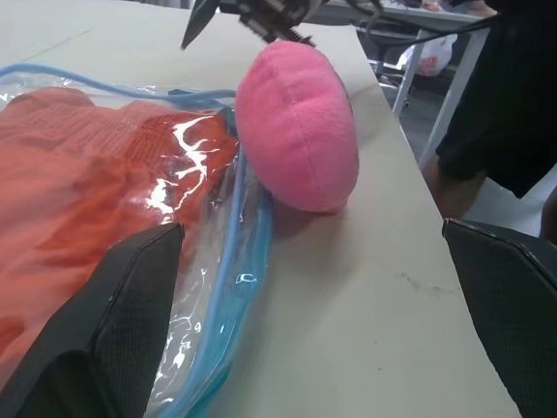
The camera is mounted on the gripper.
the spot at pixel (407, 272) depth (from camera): 20.3 cm
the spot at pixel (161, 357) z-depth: 8.0 cm
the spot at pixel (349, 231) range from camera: 22.1 cm
